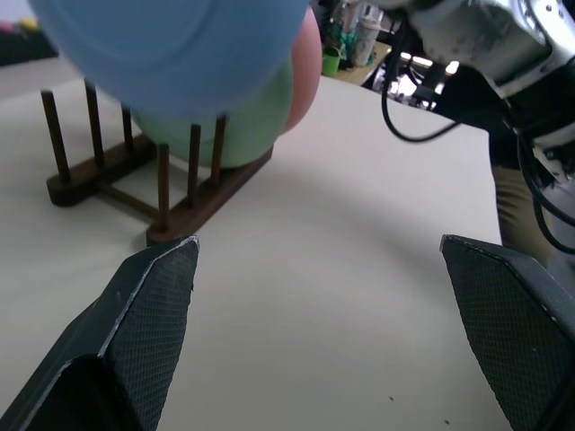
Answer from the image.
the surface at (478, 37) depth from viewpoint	0.252m
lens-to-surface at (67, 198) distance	0.312m
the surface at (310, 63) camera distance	0.334m
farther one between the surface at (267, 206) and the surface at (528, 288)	the surface at (267, 206)
